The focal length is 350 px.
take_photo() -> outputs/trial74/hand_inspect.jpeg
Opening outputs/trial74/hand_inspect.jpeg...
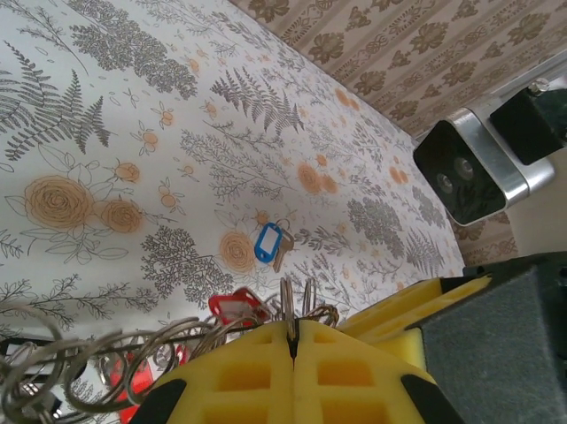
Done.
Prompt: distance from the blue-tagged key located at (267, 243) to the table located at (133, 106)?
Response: Approx. 18 cm

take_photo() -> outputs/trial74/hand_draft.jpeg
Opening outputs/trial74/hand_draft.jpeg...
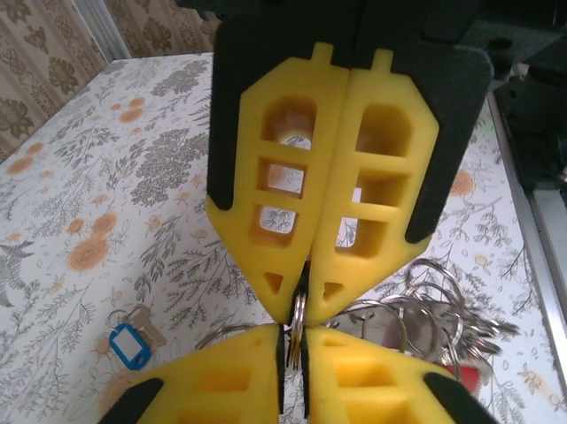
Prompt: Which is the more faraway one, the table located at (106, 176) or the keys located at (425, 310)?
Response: The table

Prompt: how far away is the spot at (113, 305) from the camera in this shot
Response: Approx. 33 cm

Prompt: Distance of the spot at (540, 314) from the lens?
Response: Approx. 26 cm

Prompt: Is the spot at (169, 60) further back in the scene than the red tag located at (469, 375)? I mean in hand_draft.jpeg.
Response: Yes

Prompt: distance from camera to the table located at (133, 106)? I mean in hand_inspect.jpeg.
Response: Approx. 31 cm

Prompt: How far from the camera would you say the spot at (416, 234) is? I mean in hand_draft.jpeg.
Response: Approx. 8 cm

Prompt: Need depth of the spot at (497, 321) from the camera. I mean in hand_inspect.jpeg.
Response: Approx. 9 cm

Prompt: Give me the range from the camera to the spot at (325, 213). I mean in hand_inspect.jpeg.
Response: Approx. 45 cm

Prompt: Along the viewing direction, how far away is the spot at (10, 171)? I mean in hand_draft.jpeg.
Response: Approx. 52 cm

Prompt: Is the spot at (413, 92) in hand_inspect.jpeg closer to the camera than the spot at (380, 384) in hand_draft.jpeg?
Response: No

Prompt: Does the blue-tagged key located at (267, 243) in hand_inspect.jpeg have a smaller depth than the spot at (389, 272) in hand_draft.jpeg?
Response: No

